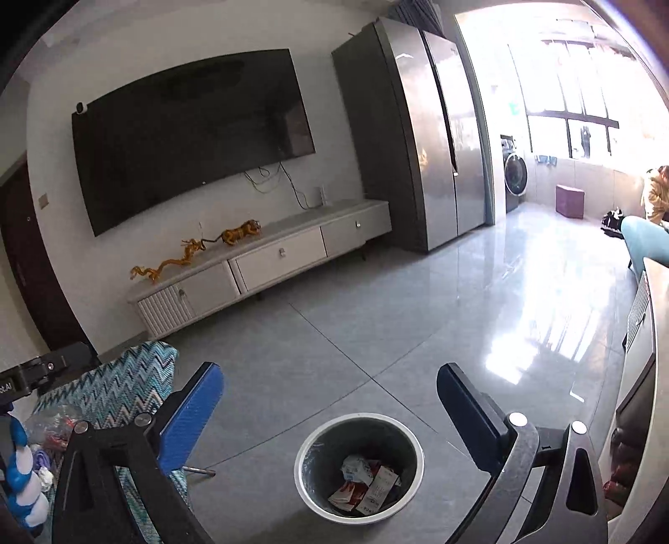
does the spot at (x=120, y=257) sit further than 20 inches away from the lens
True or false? true
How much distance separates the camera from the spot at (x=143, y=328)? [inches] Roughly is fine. 55 inches
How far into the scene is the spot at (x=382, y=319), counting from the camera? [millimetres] 1217 millimetres
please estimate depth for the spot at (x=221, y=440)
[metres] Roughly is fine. 0.75 metres
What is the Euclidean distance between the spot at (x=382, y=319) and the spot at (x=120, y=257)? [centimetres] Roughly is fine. 159 centimetres
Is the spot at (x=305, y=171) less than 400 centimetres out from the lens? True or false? true
